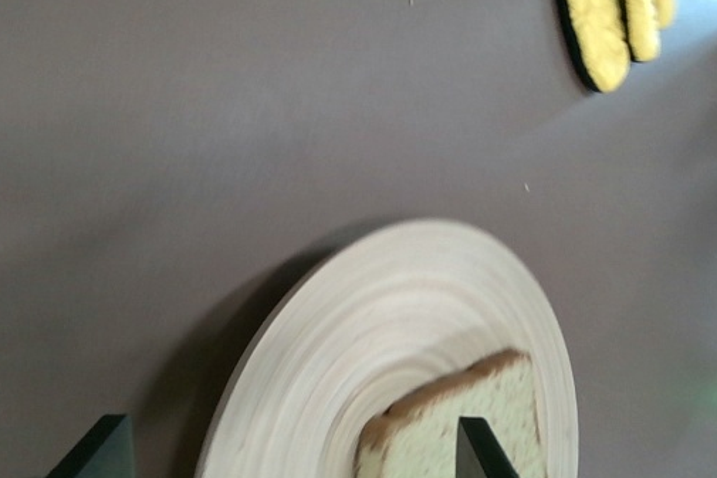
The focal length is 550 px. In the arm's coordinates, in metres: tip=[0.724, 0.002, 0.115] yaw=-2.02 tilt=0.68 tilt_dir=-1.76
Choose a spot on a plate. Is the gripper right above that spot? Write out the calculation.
Plate: at (281, 390)
Where the gripper would land: (154, 392)
Offset right in the image ≈ 0.051 m
Offset up in the image ≈ -0.001 m
Image right, in the arm's axes = (cos(yaw), sin(yaw)) = (cos(-2.02), sin(-2.02)) = (-0.434, -0.901)
Image up, in the arm's axes = (-sin(yaw), cos(yaw)) = (0.901, -0.434)
Move = offset right × image right + offset up × image up = 0.051 × (-0.434, -0.901) + (-0.001) × (0.901, -0.434) = (-0.023, -0.046) m
Target = tip + move = (0.724, 0.002) + (-0.023, -0.046) = (0.701, -0.044) m
Length of the move = √((-0.023)² + (-0.046)²) = 0.051 m
Lined up (within 0.02 m)? 0.051 ≥ 0.02, so no
